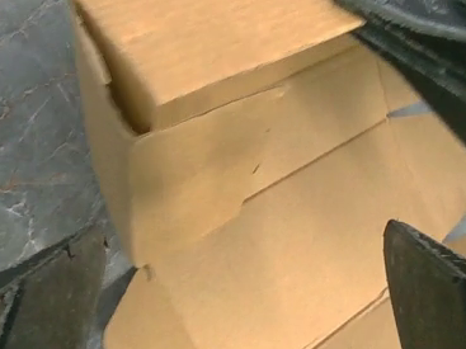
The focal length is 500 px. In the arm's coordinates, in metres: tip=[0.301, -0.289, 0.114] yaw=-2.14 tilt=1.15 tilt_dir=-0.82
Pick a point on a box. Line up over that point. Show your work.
Box: pixel (224, 141)
Spot straight below the gripper: (151, 254)
Error right in the image ≈ 0.003 m
Error up in the image ≈ 0.035 m
Image right, in the arm's axes = (cos(yaw), sin(yaw)) = (cos(-2.14), sin(-2.14)) = (-0.539, -0.842)
Image up, in the arm's axes = (-sin(yaw), cos(yaw)) = (0.842, -0.539)
Move = error right · image right + error up · image up = 0.003 · (-0.539, -0.842) + 0.035 · (0.842, -0.539) = (0.028, -0.021) m
Target = tip + move = (0.301, -0.289) + (0.028, -0.021) = (0.329, -0.310) m
Distance to move = √(0.028² + (-0.021)²) = 0.035 m
Lined up already (within 0.02 m)? 0.035 ≥ 0.02, so no
